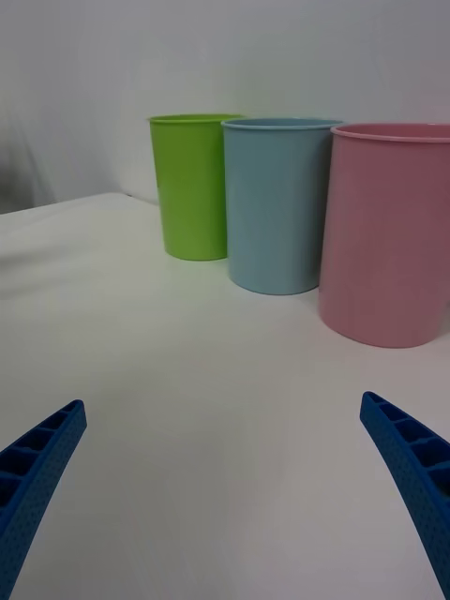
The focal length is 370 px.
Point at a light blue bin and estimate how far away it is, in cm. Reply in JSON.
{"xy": [278, 211], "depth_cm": 46.8}
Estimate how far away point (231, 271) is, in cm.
56.8
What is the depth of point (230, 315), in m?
0.486
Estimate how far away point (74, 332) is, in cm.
46.0
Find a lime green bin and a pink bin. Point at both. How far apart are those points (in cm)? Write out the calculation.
Lime green bin: pixel (193, 188), depth: about 57.4 cm
Pink bin: pixel (386, 244), depth: about 36.4 cm
Difference across the image: about 23.9 cm
Depth difference = 57.4 - 36.4 = 21.0 cm
Total distance = sqrt(difference across the image^2 + depth difference^2) = sqrt(23.9^2 + 21.0^2) = 31.8 cm
